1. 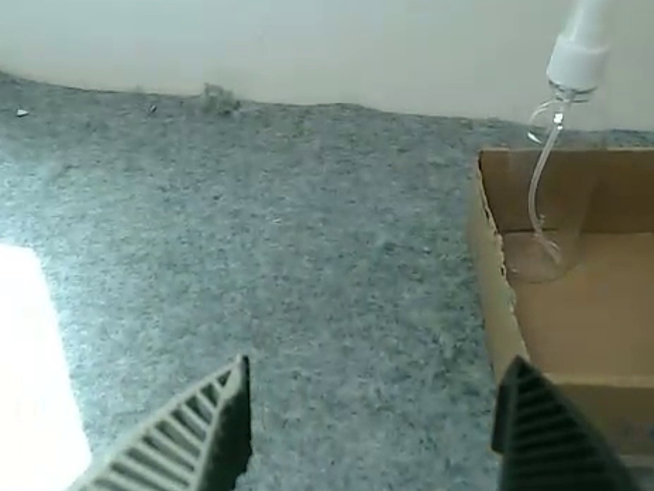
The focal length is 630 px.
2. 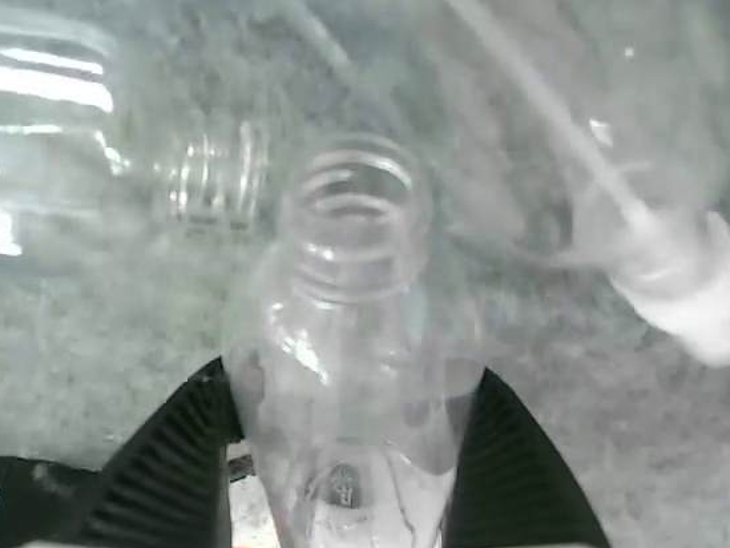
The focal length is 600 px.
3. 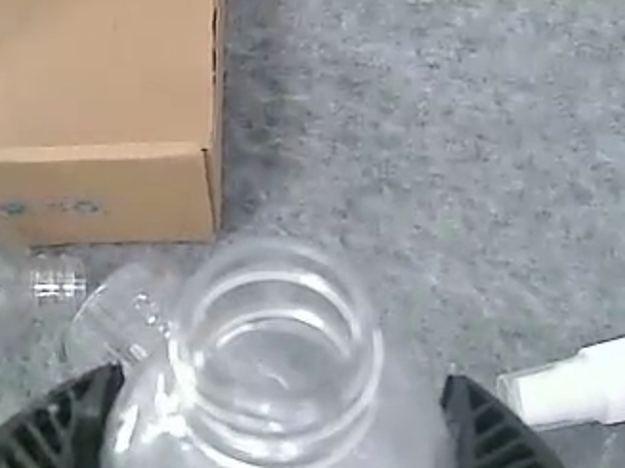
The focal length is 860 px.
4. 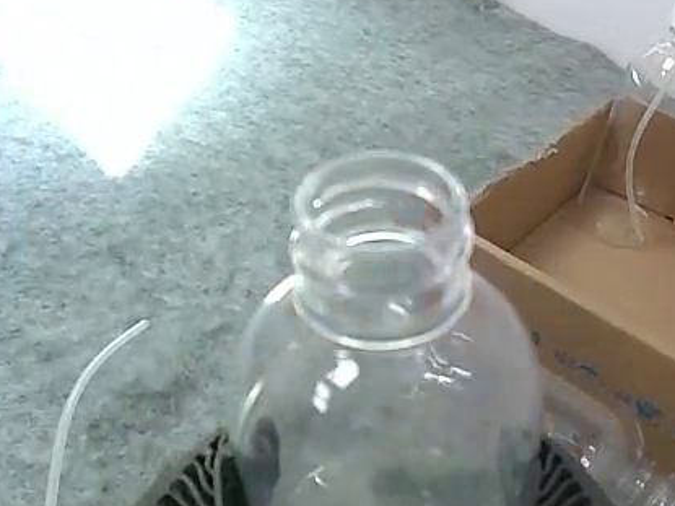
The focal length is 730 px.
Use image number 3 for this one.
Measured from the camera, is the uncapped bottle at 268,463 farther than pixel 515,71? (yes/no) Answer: No.
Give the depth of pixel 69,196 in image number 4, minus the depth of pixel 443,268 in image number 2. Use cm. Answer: 19.3 cm.
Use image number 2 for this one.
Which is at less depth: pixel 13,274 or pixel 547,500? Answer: Pixel 547,500.
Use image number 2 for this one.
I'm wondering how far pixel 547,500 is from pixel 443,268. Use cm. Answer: 5.8 cm.
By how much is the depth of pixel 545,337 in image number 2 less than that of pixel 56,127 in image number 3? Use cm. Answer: 16.6 cm.
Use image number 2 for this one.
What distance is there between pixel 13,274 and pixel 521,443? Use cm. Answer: 12.8 cm.
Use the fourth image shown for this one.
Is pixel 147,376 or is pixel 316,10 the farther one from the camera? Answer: Pixel 316,10.
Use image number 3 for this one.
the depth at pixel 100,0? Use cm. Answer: 35.7 cm.
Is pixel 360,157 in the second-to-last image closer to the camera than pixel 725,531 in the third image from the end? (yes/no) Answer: No.
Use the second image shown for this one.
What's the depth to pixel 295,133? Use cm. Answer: 11.6 cm.
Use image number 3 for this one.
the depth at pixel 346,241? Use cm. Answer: 30.5 cm.
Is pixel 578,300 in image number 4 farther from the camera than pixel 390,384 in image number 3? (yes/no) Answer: Yes.
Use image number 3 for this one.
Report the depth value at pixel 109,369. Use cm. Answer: 12.6 cm.
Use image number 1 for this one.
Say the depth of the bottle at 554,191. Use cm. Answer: 38.1 cm.
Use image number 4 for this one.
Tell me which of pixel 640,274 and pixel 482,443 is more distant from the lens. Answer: Pixel 640,274.
